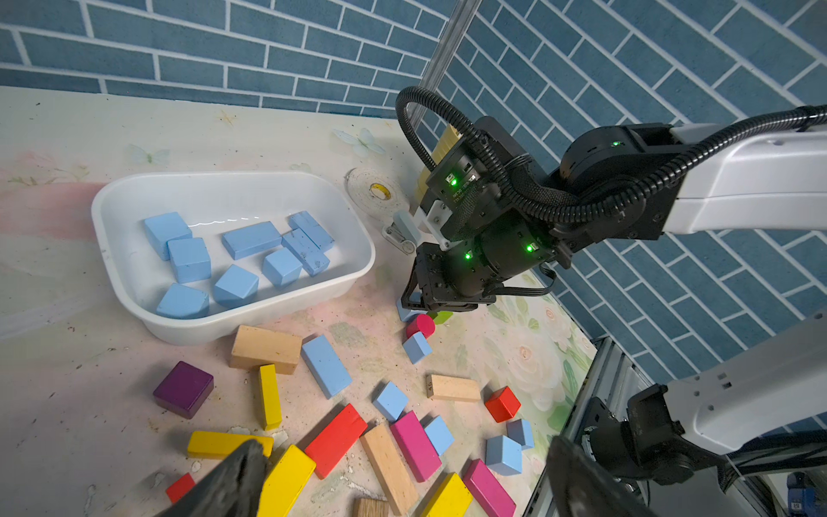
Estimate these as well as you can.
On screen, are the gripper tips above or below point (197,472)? above
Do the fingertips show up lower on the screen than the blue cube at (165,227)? yes
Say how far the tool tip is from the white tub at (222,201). 34.3 centimetres
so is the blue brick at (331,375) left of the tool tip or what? yes
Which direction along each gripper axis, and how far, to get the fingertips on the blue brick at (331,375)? 7.6 centimetres left, 13.7 centimetres down, 16.7 centimetres forward
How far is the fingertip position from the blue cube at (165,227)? 32.3 centimetres
